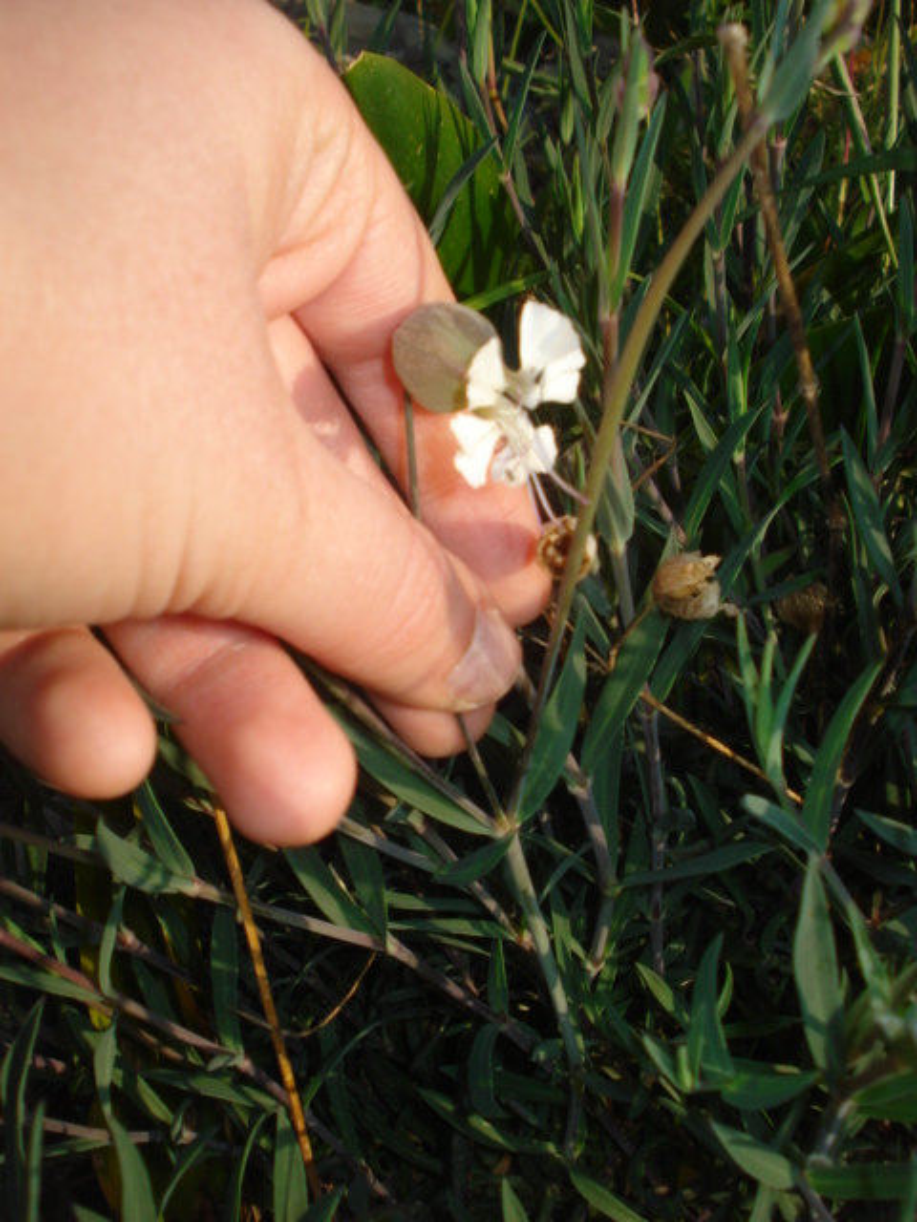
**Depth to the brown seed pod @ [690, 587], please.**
Around 28 cm.

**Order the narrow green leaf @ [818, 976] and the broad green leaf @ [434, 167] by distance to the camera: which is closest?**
That's the narrow green leaf.

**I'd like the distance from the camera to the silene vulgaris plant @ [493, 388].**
Looks like 27 cm.

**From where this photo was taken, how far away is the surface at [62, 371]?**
Depth: 23 cm.

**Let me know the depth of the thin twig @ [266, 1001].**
I'd estimate 31 cm.

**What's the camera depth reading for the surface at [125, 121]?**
Approximately 24 cm.

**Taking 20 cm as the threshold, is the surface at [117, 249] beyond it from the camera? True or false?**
True.

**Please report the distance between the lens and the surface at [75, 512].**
I'd estimate 24 cm.

